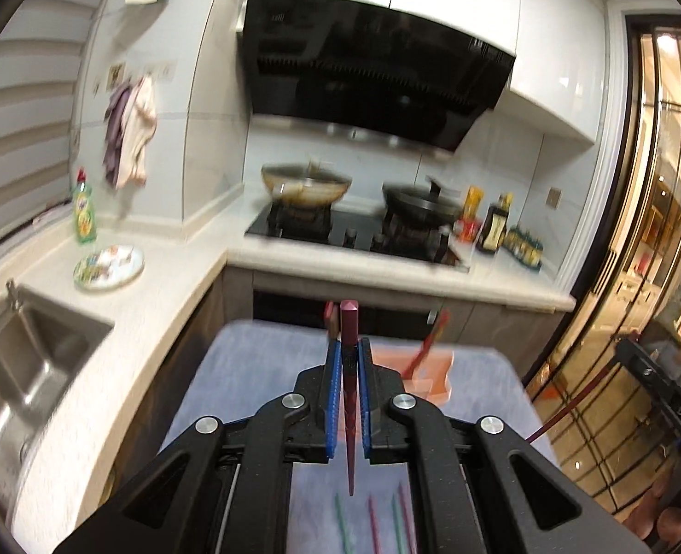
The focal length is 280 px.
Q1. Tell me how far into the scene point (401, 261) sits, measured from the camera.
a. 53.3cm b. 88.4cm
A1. b.

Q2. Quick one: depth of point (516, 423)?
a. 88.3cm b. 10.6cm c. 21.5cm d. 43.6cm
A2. d.

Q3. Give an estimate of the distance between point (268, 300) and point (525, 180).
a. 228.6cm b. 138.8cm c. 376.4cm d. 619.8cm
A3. b.

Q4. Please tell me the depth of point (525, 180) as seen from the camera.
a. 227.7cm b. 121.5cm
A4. b.

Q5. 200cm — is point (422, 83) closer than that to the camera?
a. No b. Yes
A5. b.

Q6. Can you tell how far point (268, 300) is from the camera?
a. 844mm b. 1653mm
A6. a.

